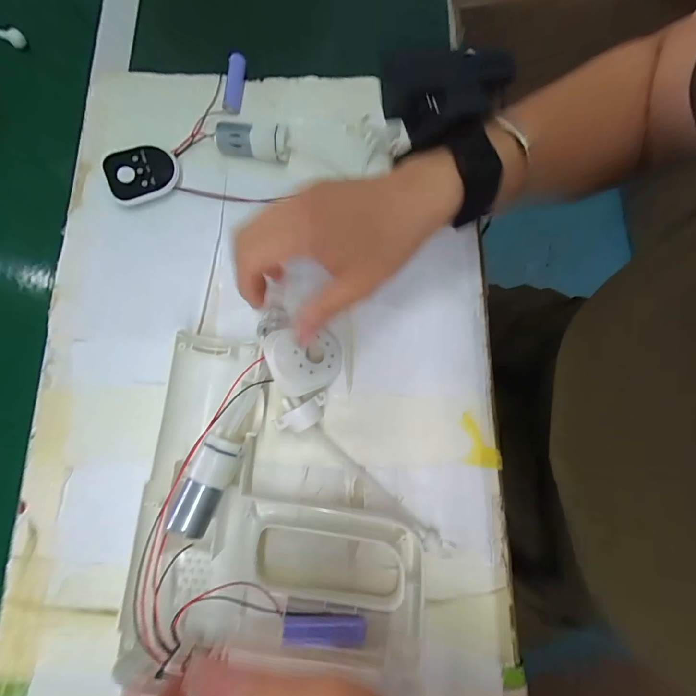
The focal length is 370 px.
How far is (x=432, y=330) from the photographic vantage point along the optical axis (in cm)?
29.5

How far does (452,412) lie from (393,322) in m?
0.082

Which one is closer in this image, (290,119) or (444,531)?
(444,531)

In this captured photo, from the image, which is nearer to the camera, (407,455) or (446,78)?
(407,455)

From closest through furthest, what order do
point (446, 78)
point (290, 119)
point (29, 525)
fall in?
1. point (29, 525)
2. point (290, 119)
3. point (446, 78)

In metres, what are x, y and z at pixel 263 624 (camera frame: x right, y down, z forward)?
(-0.053, 0.173, 0.231)

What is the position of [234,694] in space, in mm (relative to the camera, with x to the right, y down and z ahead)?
(-42, 129, 137)

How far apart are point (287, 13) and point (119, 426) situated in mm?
479

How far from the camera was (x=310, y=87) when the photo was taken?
337mm

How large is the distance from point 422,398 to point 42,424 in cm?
28.1

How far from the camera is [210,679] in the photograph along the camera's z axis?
0.141 metres

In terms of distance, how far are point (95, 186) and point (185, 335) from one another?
161 millimetres

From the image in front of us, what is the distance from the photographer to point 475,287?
30.0 cm

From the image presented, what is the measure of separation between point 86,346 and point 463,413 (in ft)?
0.943

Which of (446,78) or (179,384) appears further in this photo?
(446,78)

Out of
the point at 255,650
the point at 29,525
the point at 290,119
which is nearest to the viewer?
the point at 255,650

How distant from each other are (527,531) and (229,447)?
0.263m

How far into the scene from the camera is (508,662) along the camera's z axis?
9.59 inches

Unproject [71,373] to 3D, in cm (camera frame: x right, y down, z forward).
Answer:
(-20.7, 1.9, 27.6)

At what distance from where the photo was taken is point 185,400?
10.26 inches

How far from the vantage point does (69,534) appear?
0.253m

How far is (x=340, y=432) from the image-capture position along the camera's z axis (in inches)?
10.80

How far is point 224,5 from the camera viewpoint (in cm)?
41.7
